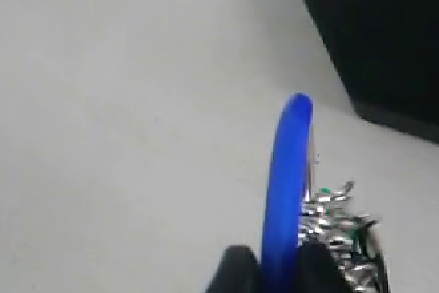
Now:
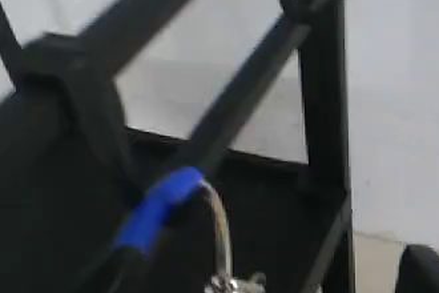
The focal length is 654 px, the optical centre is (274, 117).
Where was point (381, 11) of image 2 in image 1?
out of view
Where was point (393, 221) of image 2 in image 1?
out of view
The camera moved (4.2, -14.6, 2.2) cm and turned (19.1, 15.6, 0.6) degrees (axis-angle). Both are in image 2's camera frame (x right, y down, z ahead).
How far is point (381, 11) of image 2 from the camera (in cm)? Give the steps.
Same point in image 1: out of view, so can't triangulate
Estimated depth ≈ 41.6 cm
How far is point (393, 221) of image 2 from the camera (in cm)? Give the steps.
Same point in image 1: out of view, so can't triangulate
Estimated depth ≈ 54.7 cm
